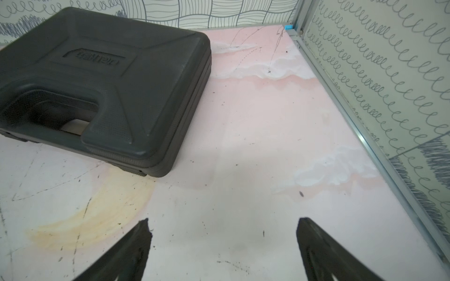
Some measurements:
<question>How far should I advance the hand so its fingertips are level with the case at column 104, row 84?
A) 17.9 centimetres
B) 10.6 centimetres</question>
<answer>B</answer>
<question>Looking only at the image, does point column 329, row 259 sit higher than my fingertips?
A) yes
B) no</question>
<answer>B</answer>
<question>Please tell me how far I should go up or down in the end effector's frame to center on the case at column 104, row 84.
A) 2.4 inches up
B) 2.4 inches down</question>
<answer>A</answer>
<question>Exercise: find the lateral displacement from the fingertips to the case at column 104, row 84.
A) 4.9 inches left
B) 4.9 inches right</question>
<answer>A</answer>
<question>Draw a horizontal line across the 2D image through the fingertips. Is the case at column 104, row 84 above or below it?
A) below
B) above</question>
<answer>B</answer>
